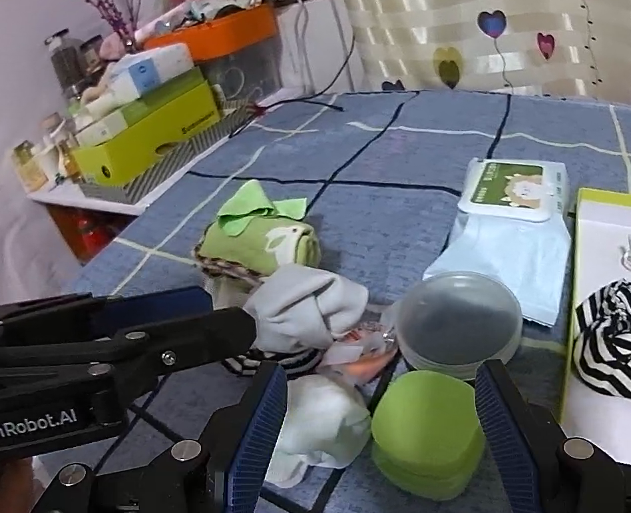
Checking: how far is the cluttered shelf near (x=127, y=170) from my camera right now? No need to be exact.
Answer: 65 cm or so.
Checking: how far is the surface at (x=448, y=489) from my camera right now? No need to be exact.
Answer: 17 cm or so.
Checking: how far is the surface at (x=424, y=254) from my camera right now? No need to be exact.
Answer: 34 cm or so.
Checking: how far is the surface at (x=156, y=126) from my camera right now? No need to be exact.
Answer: 68 cm or so.
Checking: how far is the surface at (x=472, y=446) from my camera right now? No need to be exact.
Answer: 16 cm or so.
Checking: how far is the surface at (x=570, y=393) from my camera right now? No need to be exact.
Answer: 20 cm or so.
